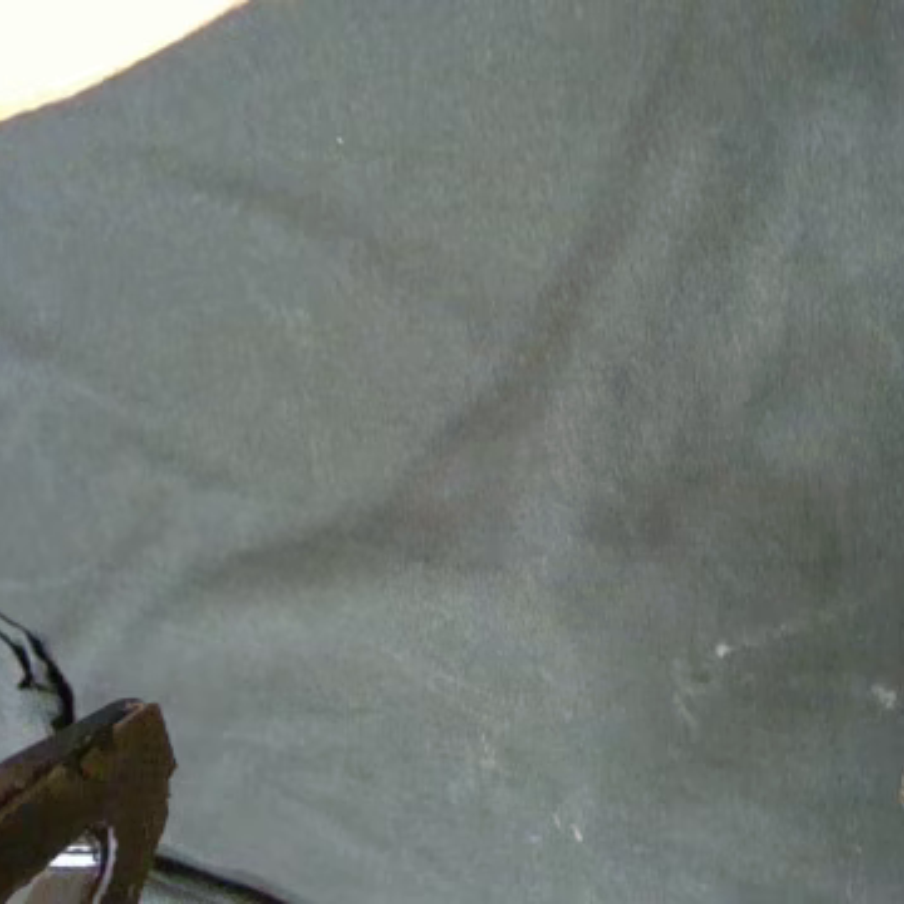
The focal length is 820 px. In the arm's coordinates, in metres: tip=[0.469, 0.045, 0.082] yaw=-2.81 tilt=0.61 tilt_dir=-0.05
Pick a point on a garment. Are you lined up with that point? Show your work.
Garment: pixel (458, 377)
Going straight down, the gripper lands at: (774, 543)
Offset right in the image ~ -0.084 m
Offset up in the image ~ 0.028 m
Image right, in the arm's axes = (cos(yaw), sin(yaw)) = (cos(-2.81), sin(-2.81)) = (-0.946, -0.326)
Image up, in the arm's axes = (-sin(yaw), cos(yaw)) = (0.326, -0.946)
Move = offset right * image right + offset up * image up = -0.084 * (-0.946, -0.326) + 0.028 * (0.326, -0.946) = (0.089, 0.001) m
Target = tip + move = (0.469, 0.045) + (0.089, 0.001) = (0.558, 0.046) m
Distance to move = sqrt(0.089**2 + 0.001**2) = 0.089 m
Lined up (within 0.02 m)? 0.089 >= 0.02, so no
